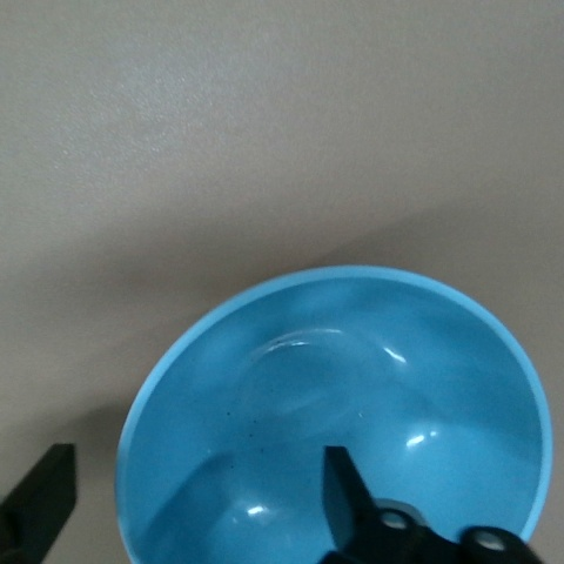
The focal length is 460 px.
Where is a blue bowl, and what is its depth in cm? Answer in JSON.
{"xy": [355, 376], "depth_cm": 17.9}
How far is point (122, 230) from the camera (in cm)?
16.9
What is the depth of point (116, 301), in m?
0.17
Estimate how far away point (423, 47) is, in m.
0.16
